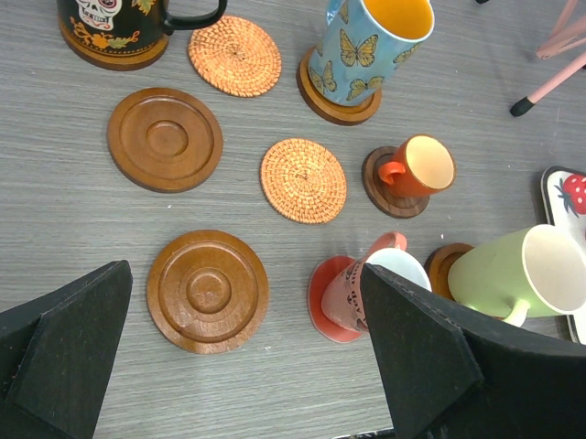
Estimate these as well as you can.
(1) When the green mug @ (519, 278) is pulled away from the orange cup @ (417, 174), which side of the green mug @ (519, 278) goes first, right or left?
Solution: Right.
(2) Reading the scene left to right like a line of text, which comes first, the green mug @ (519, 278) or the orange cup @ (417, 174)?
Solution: The orange cup.
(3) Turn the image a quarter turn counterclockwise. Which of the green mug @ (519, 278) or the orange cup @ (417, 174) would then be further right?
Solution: The green mug.
